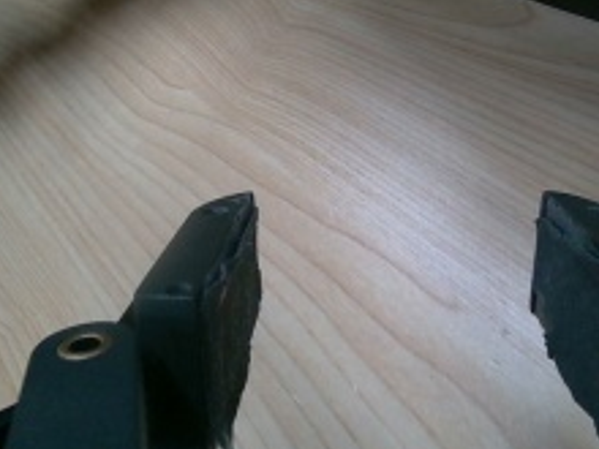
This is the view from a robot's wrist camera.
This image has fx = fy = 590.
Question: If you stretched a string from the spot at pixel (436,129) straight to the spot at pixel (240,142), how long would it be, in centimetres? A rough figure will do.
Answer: 8cm

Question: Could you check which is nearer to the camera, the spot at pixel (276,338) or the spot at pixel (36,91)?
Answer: the spot at pixel (276,338)

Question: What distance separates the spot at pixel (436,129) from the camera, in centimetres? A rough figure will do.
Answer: 19cm

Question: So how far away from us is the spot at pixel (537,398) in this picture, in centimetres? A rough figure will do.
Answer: 14cm

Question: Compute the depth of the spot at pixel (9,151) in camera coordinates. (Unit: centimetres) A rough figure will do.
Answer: 29cm

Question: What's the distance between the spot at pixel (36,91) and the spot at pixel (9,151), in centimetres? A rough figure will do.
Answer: 4cm

